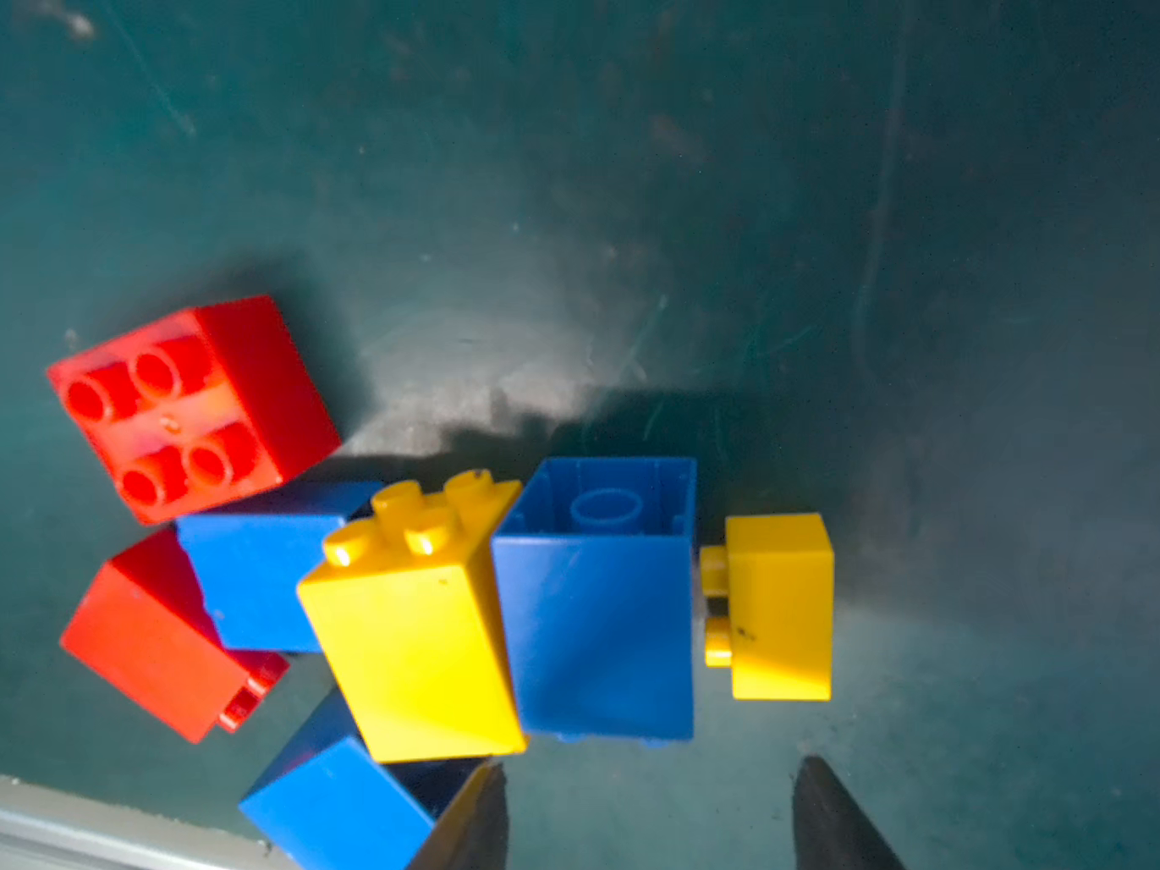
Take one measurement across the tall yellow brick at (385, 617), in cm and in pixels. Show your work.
Real span ≈ 3.4 cm
Edge pixels: (308, 619), (500, 615)
Span in pixels = √((500 - 308)² + (619 - 615)²) = 192 px
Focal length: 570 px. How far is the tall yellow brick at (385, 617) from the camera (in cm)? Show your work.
Distance from the camera = focal length · real span / span in pixels = 570 · 3.4 / 192 = 10.1 cm
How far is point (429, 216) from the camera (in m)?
0.106
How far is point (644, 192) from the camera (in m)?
0.101
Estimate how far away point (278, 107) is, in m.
0.102
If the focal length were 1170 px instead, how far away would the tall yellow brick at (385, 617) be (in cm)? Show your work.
Distance from the camera = focal length · real span / span in pixels = 1170 · 3.4 / 192 = 20.7 cm
